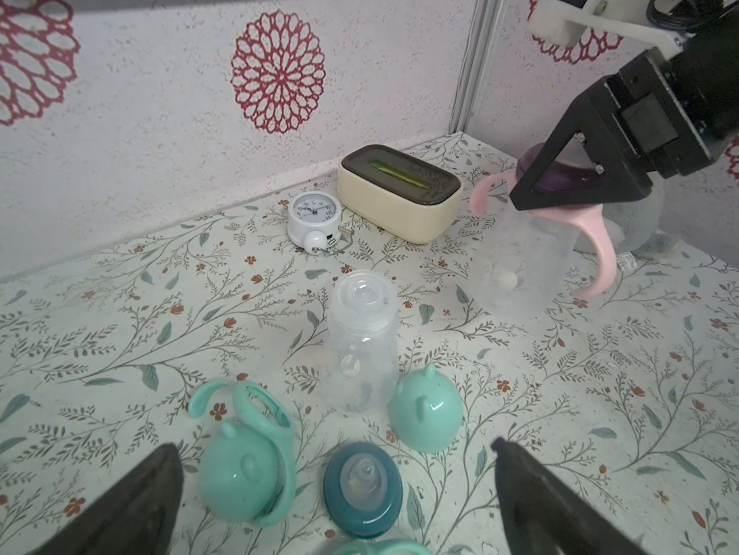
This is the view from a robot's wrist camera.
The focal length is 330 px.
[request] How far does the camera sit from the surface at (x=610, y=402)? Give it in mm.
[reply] 365
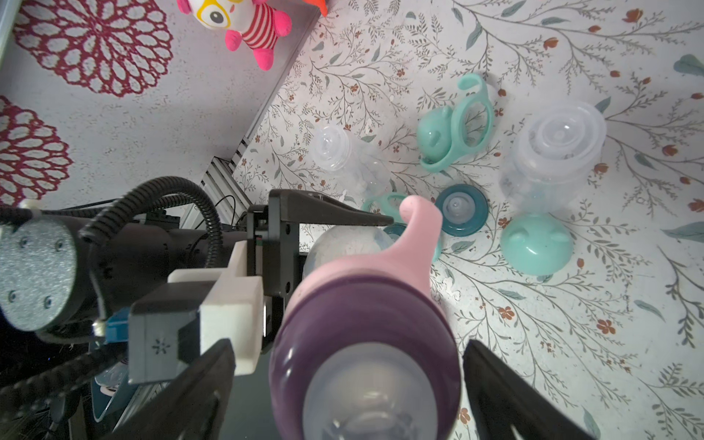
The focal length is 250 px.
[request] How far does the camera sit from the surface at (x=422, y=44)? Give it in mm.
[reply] 412
